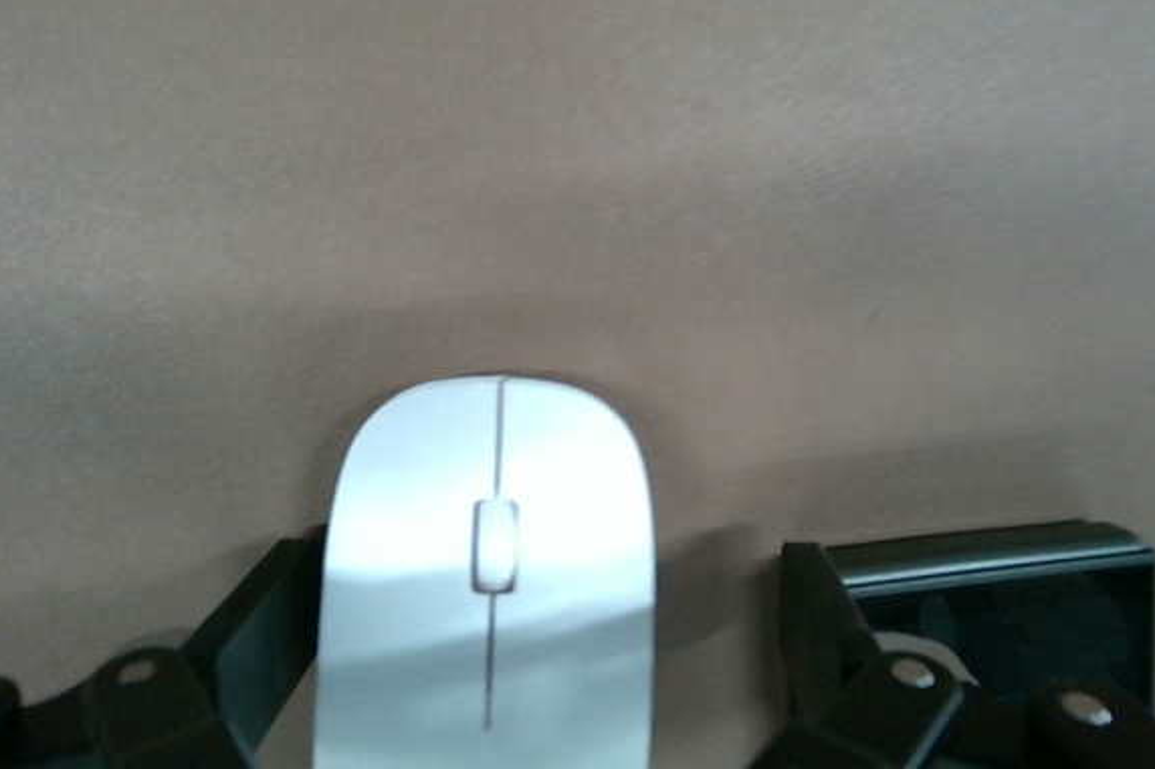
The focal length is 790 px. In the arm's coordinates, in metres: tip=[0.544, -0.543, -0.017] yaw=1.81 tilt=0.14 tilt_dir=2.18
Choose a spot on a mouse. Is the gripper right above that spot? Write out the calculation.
Mouse: pixel (487, 596)
Where the gripper would land: (550, 589)
Offset right in the image ≈ -0.013 m
Offset up in the image ≈ 0.014 m
Image right, in the arm's axes = (cos(yaw), sin(yaw)) = (cos(1.81), sin(1.81)) = (-0.237, 0.972)
Image up, in the arm's axes = (-sin(yaw), cos(yaw)) = (-0.972, -0.237)
Move = offset right × image right + offset up × image up = -0.013 × (-0.237, 0.972) + 0.014 × (-0.972, -0.237) = (-0.011, -0.016) m
Target = tip + move = (0.544, -0.543) + (-0.011, -0.016) = (0.533, -0.559) m
Length of the move = √((-0.011)² + (-0.016)²) = 0.019 m
Lined up (within 0.02 m)? 0.019 < 0.02, so yes
